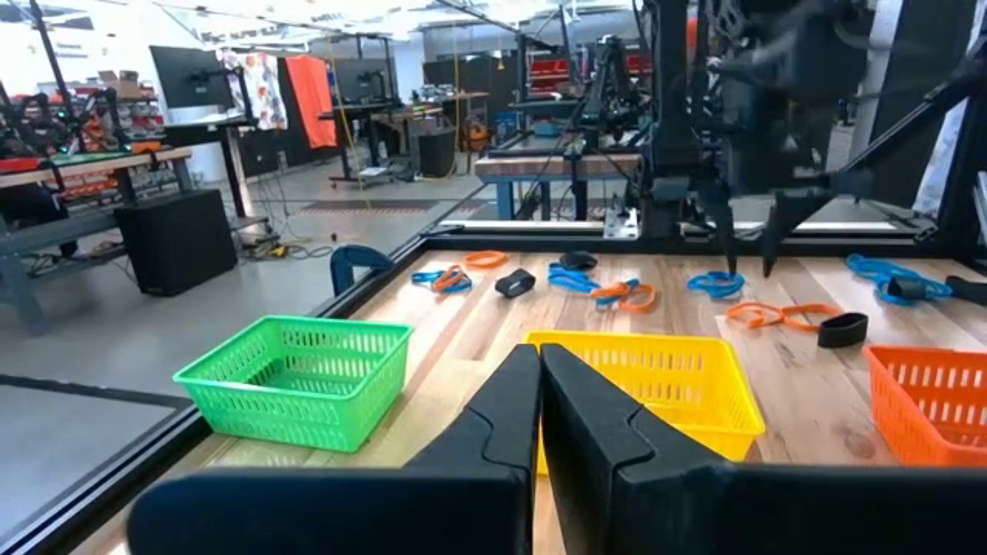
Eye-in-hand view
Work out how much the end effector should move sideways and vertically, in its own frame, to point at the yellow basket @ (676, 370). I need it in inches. You'd move 4.9 inches to the right and 5.4 inches down.
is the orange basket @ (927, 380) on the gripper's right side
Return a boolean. true
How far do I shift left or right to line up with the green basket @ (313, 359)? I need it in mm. From here, 181 millimeters to the left.
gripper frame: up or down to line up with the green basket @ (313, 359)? In the gripper's own frame, pointing straight at the green basket @ (313, 359) requires the gripper to move down.
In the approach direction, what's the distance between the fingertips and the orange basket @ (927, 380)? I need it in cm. Approx. 18.6 centimeters.
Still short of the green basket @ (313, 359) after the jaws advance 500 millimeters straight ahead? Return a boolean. false
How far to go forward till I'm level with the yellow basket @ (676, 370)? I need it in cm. 23.6 centimeters along the approach axis.
